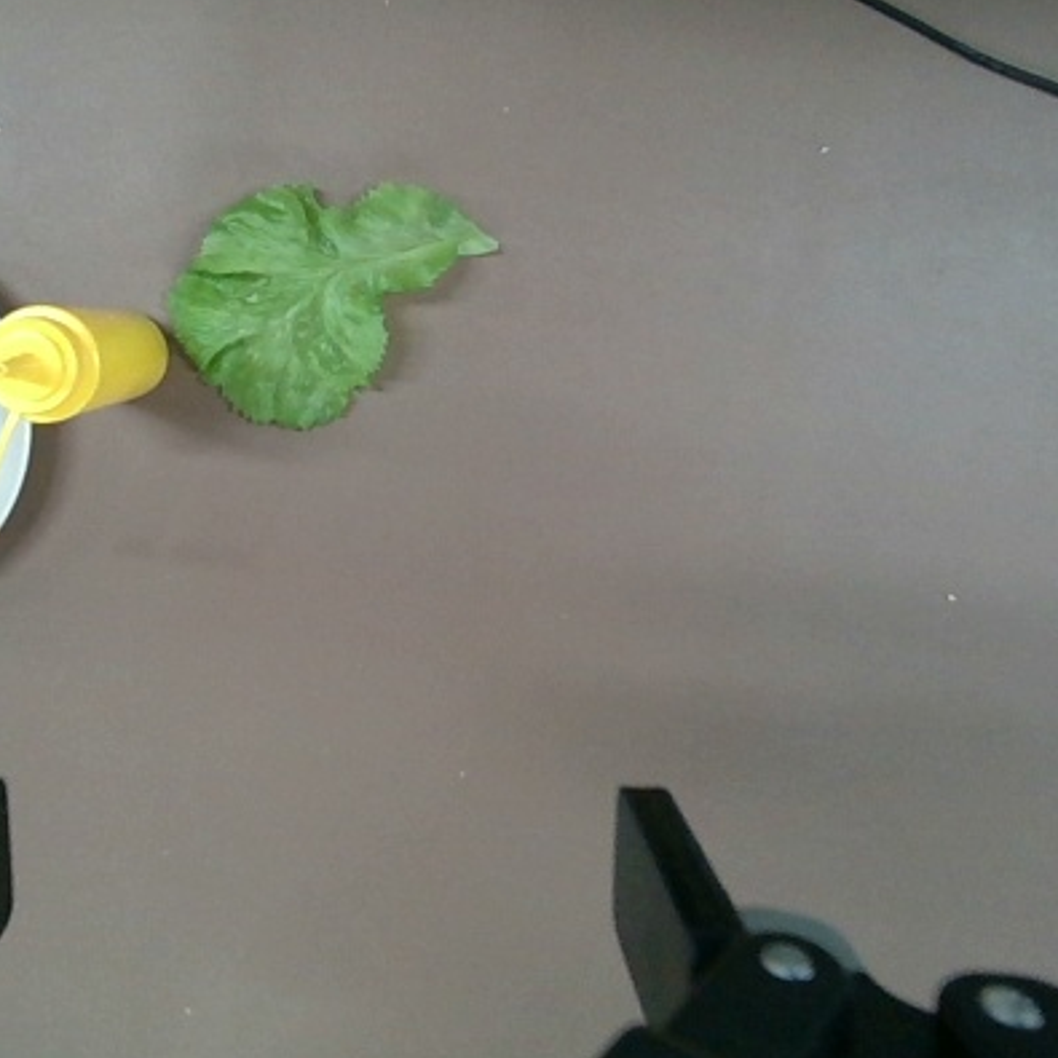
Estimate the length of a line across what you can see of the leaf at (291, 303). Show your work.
True span ≈ 14.1 cm
Edges: (218, 383), (402, 185)
Span in the image = sqrt((402 - 218)^2 + (383 - 185)^2) = 270 px
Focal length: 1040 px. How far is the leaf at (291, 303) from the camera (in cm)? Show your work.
Depth = focal length * true span / span in the image = 1040 * 14.1 / 270 = 54.3 cm
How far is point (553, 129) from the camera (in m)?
0.540
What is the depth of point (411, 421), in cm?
55.7
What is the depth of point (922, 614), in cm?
56.1
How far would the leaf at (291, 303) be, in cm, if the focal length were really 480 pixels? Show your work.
Depth = focal length * true span / span in the image = 480 * 14.1 / 270 = 25.1 cm
